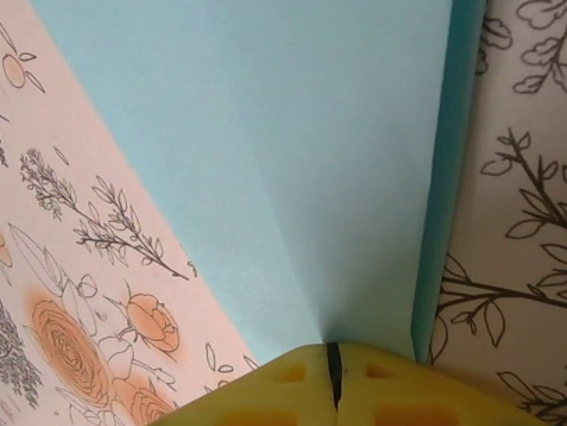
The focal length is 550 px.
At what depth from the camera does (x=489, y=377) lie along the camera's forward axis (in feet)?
0.253

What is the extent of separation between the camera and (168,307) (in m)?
0.126

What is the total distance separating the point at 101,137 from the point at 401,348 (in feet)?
0.238

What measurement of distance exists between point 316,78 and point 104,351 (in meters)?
0.118

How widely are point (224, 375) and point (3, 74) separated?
3.34 inches

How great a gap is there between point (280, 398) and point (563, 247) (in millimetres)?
41

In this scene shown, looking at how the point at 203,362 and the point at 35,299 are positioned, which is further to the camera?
the point at 35,299

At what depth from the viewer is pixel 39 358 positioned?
19.7 cm

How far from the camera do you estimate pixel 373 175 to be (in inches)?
2.83

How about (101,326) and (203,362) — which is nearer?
(203,362)

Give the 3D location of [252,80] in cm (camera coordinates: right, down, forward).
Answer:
(-0.4, -1.9, 7.8)

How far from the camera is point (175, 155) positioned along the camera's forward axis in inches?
3.86

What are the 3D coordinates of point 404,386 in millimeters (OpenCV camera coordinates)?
(17, 24, 76)

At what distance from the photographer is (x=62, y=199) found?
13.6 cm

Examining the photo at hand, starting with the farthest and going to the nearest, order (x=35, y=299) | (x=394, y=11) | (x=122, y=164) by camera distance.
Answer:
(x=35, y=299)
(x=122, y=164)
(x=394, y=11)

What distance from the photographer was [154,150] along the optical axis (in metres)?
0.102

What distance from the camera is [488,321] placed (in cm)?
7.3

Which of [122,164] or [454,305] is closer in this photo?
[454,305]

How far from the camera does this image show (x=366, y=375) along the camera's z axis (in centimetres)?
8.0

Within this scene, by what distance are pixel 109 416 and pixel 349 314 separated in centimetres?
12.2

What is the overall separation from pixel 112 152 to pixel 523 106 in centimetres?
8.3

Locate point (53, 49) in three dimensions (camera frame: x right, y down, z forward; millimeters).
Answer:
(-46, -33, 111)

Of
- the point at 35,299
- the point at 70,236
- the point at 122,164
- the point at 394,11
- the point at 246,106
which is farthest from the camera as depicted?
the point at 35,299
